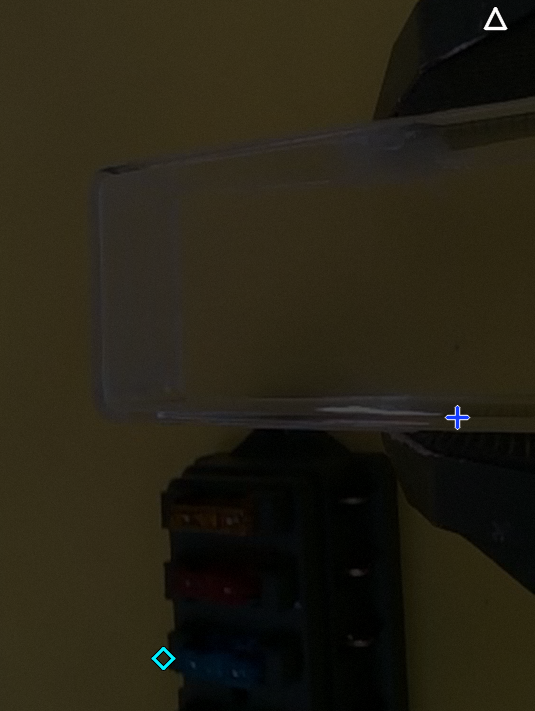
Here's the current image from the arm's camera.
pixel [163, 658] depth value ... 20.2 centimeters.
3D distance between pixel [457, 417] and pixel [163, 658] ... 14.7 centimeters.
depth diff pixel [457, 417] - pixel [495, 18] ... 2.0 centimeters.
